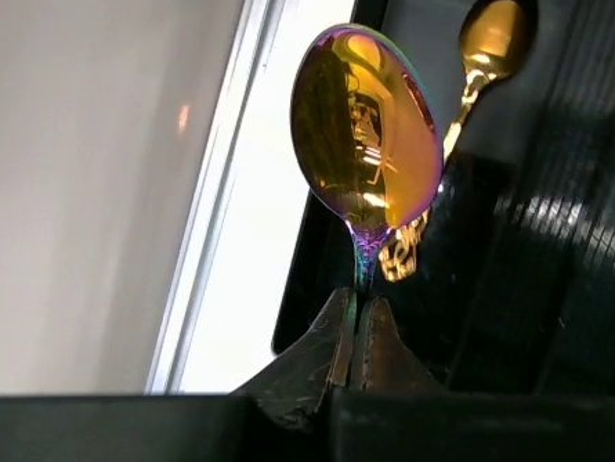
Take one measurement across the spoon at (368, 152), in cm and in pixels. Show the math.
Physical span ≈ 3.2 cm
Edge pixels: (307, 180), (432, 125)
Apparent span = √((432 − 307)² + (180 − 125)²) = 137 px
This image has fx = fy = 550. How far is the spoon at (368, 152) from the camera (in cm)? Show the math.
Distance = focal length × physical span / apparent span = 550 × 3.2 / 137 = 12.8 cm
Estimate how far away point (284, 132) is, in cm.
30.0
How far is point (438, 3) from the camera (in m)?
0.266
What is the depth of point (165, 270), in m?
0.328
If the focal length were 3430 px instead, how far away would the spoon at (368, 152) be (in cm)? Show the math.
Distance = focal length × physical span / apparent span = 3430 × 3.2 / 137 = 80.1 cm
